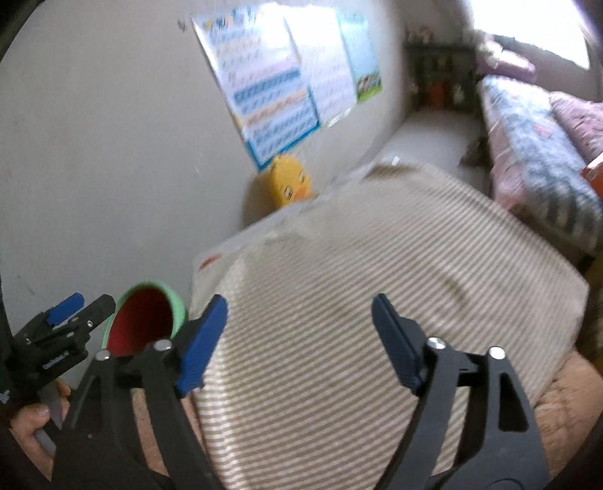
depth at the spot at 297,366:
0.247 metres
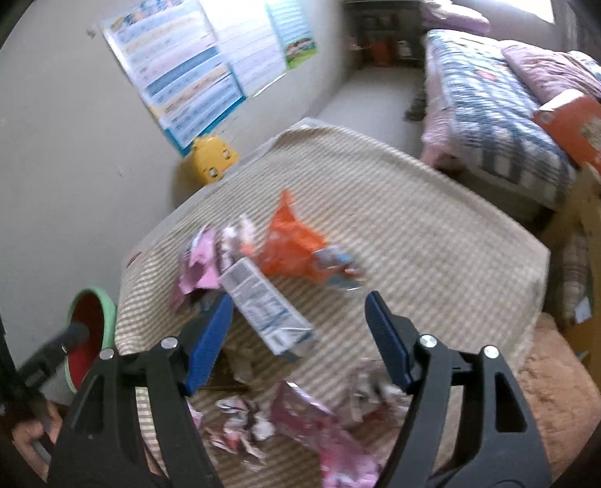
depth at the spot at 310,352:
0.225 metres
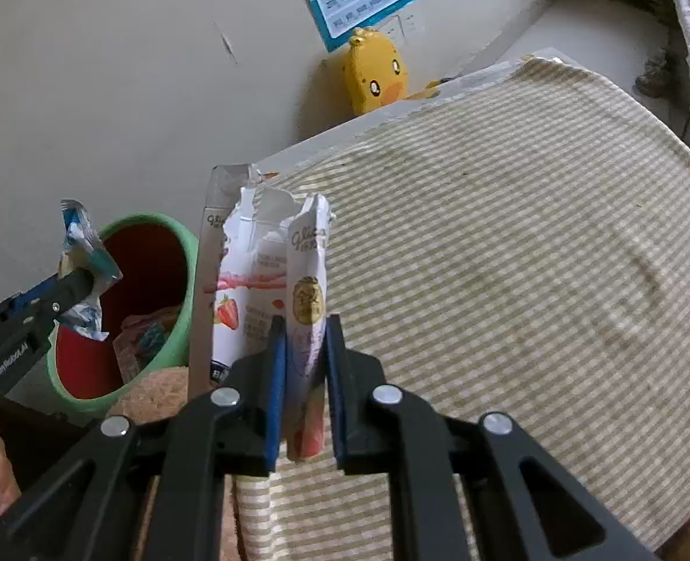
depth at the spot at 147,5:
0.353 metres
